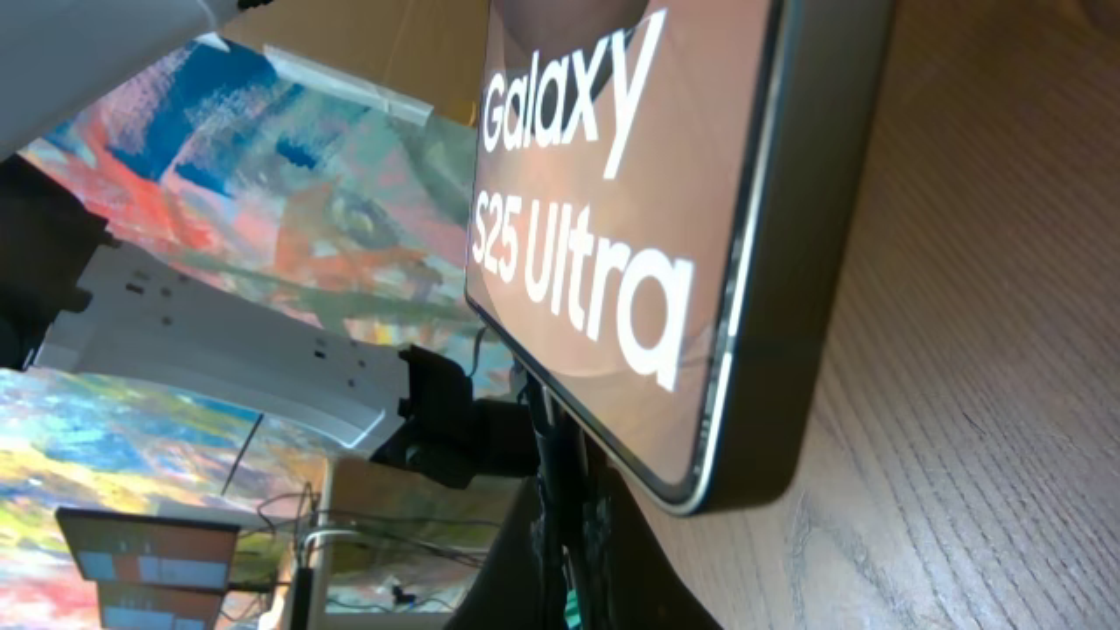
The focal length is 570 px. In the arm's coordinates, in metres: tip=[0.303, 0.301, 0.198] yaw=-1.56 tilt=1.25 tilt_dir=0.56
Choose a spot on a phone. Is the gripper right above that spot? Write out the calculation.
Phone: pixel (674, 112)
Where the gripper would land: (1082, 578)
Error right in the picture: about 0.063 m, ignoring height (the point only appears left of the landing spot because of the viewpoint)
Error up in the picture: about 0.019 m
Picture right, in the arm's axes = (cos(yaw), sin(yaw)) = (cos(-1.56), sin(-1.56)) = (0.011, -1.000)
Picture up, in the arm's axes = (-sin(yaw), cos(yaw)) = (1.000, 0.011)
Move = error right * picture right + error up * picture up = 0.063 * (0.011, -1.000) + 0.019 * (1.000, 0.011) = (0.020, -0.063) m
New position = tip + move = (0.303, 0.301) + (0.020, -0.063) = (0.323, 0.238) m
Distance to move = sqrt(0.020^2 + (-0.063)^2) = 0.066 m
Lined up (within 0.02 m)? 0.066 >= 0.02, so no
